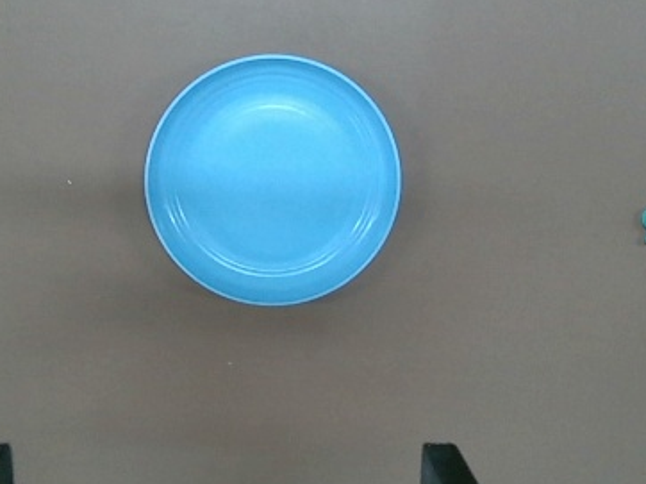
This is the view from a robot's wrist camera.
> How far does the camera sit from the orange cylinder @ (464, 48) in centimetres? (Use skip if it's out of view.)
skip
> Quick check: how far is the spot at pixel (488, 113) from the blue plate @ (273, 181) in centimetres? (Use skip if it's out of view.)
~18.0 centimeters
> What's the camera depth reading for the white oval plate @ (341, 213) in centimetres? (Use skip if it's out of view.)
skip
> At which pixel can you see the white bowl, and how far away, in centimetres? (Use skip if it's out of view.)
skip
